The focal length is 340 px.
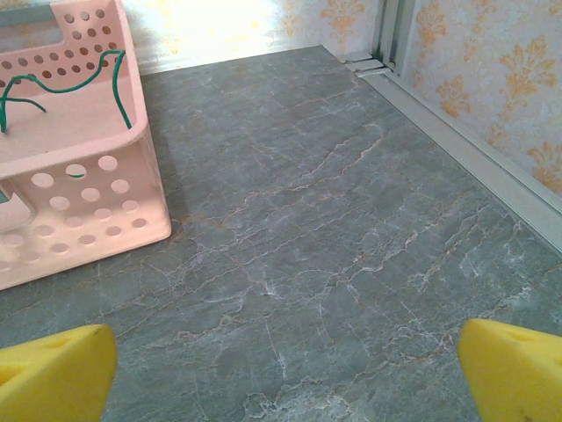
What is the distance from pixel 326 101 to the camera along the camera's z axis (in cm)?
34.3

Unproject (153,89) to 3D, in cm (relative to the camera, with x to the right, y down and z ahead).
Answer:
(-14.5, -13.1, 37.8)

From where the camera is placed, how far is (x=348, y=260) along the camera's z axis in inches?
8.06

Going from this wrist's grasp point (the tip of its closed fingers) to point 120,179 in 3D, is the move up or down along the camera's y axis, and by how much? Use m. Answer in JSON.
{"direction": "up", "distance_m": 0.050}

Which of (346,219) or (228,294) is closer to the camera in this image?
(228,294)

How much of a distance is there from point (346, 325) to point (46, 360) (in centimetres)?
13.6

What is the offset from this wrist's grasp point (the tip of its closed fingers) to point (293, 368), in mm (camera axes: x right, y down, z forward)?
(4, 41, 69)

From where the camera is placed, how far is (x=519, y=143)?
0.325 meters

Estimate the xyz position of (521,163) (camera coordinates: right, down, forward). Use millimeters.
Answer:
(229, -43, 329)

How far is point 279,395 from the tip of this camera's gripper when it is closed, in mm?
78

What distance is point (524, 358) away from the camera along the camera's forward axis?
70mm

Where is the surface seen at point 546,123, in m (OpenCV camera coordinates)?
(0.228, -0.073, 0.295)

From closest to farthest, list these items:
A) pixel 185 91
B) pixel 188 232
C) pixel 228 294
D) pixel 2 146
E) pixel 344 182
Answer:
pixel 228 294 → pixel 188 232 → pixel 344 182 → pixel 2 146 → pixel 185 91

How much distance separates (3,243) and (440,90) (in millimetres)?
436

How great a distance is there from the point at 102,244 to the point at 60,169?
62 mm

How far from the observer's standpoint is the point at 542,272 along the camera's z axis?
0.193 metres

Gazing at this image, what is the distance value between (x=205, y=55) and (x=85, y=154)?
31.1cm

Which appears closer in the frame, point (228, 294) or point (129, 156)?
point (129, 156)

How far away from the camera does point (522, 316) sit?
6.89 inches

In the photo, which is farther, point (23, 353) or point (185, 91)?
point (185, 91)

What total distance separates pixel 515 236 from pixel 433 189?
5.9cm

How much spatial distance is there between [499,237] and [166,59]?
1.272 feet

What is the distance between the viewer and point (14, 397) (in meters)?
0.062

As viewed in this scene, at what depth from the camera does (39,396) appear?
0.067 m

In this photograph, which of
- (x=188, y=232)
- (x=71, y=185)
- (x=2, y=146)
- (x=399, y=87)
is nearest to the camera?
(x=71, y=185)

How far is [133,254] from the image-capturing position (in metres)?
0.215

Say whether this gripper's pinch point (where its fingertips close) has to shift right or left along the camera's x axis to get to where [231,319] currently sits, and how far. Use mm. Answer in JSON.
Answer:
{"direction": "left", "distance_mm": 28}
